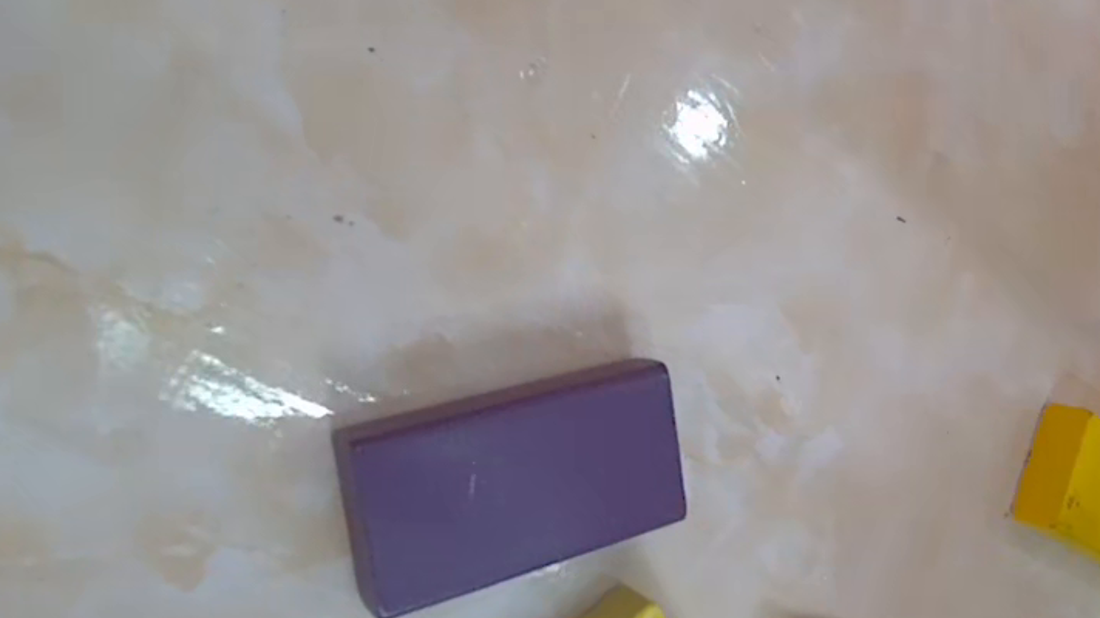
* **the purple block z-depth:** 18.0 centimetres
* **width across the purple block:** 3.0 centimetres
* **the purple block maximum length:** 6.1 centimetres
